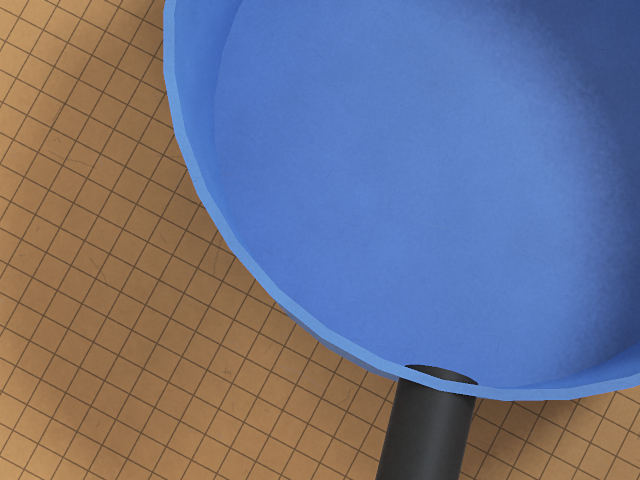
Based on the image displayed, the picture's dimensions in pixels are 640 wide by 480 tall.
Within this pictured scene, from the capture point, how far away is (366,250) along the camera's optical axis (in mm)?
527

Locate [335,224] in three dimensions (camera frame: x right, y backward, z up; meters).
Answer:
(0.005, -0.528, 0.005)

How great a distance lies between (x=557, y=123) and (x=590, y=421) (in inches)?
4.07

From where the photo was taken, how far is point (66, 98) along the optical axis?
537 mm

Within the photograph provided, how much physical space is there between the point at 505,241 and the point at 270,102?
95 millimetres

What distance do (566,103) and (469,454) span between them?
12.6cm

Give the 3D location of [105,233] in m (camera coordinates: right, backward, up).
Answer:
(-0.075, -0.532, 0.002)

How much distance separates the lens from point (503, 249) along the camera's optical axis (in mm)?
526

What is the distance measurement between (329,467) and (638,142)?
0.508 feet

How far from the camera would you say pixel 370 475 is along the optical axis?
52.1 centimetres

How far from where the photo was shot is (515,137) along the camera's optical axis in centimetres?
53.1

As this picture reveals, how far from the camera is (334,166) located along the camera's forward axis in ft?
1.739

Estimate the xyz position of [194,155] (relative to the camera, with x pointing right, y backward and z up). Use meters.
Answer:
(-0.034, -0.419, 0.023)

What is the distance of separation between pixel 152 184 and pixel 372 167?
0.252 ft

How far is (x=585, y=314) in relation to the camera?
524mm

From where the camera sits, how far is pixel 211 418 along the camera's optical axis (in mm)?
524

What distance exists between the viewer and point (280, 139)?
0.531 meters

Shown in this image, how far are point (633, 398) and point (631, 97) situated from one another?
104mm
